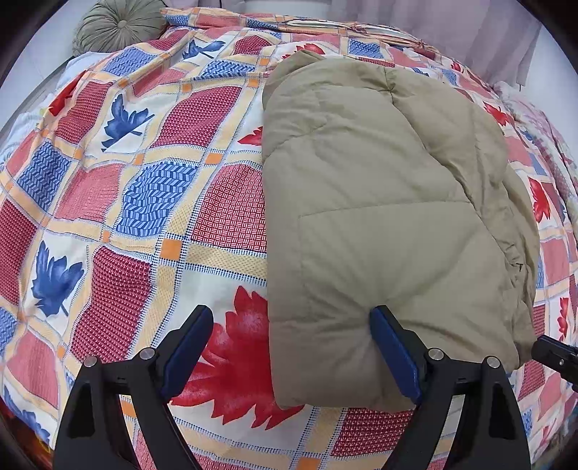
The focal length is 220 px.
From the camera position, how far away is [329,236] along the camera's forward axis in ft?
0.39

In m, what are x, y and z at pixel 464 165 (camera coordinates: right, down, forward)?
(0.132, -0.062, 0.123)

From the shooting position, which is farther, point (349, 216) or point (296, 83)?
point (296, 83)

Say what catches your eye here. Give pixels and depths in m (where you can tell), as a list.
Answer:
- round green cushion (115, 27)
- patchwork bedspread (144, 202): 0.204 m
- khaki padded coat (379, 224): 0.116 m

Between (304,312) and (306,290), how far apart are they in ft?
0.04

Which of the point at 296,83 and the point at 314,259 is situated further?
the point at 296,83

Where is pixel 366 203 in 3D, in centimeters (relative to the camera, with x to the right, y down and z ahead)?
(4.3, -2.5, 12.1)

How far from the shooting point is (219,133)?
24.8cm

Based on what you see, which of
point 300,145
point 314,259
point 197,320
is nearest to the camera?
point 197,320

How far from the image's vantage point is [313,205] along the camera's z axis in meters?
0.13

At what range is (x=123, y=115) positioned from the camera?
0.25 metres

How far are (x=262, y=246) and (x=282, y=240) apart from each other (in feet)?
0.21

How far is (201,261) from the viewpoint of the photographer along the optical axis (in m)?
0.19

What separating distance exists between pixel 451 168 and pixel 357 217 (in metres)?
0.09

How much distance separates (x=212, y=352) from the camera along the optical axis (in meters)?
0.16

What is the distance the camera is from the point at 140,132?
24.5 cm

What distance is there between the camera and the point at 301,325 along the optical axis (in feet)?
0.37

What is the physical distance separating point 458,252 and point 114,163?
1.287 ft
